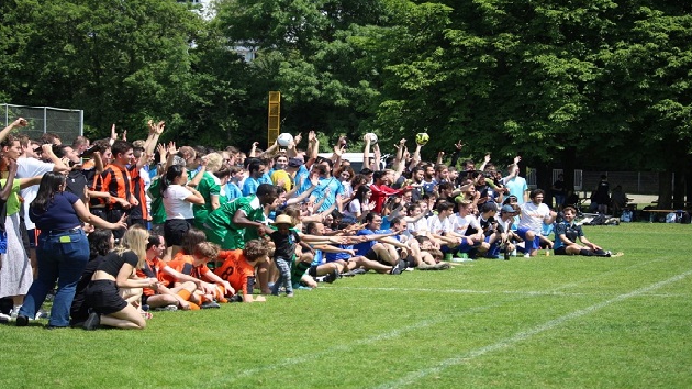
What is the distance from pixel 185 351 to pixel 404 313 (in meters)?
3.35

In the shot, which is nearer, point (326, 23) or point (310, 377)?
point (310, 377)

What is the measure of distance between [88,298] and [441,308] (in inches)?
169

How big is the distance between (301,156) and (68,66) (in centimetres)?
4692

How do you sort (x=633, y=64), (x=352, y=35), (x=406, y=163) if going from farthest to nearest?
(x=352, y=35)
(x=633, y=64)
(x=406, y=163)

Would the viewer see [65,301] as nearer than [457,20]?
Yes

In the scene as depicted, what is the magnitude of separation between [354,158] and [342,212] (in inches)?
982

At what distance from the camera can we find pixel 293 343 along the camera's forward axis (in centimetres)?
962

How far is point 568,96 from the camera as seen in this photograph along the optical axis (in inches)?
1523

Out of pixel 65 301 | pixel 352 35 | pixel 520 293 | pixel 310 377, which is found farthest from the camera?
pixel 352 35

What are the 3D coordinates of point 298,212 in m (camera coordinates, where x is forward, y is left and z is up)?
(13.61, 0.64, -0.24)

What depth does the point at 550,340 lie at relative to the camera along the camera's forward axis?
997 cm

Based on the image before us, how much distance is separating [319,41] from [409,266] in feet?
138

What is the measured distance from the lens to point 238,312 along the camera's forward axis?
11792mm

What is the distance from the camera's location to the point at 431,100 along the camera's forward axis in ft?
139

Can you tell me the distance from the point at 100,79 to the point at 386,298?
176ft

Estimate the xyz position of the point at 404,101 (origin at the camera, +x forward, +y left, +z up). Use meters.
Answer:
(42.87, -2.47, 3.91)

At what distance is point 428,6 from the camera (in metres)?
41.9

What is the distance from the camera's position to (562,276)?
16512mm

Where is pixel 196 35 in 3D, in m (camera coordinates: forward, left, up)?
(67.64, 10.00, 10.58)

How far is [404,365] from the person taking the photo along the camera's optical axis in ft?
28.2

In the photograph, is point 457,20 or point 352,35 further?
point 352,35

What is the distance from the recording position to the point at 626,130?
127 feet
